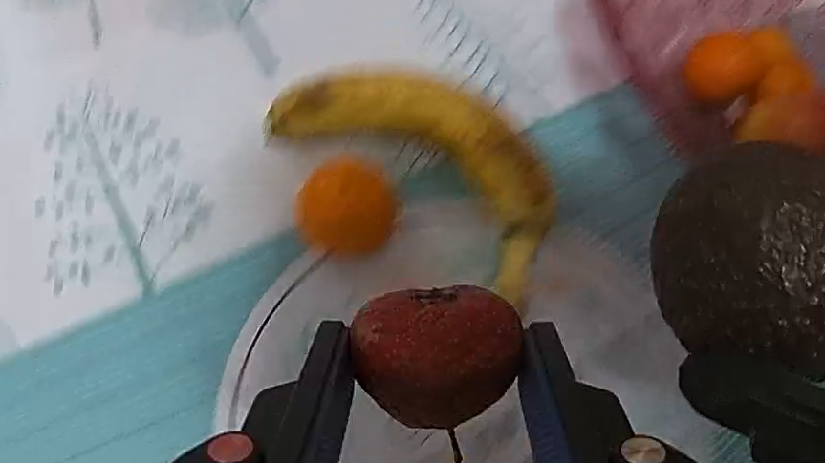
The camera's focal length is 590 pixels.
Measured across, the small dark red fruit at (432, 356) comes to 3.2 cm.
Of the banana and the small dark red fruit at (432, 356), the one nearer the lens is the small dark red fruit.
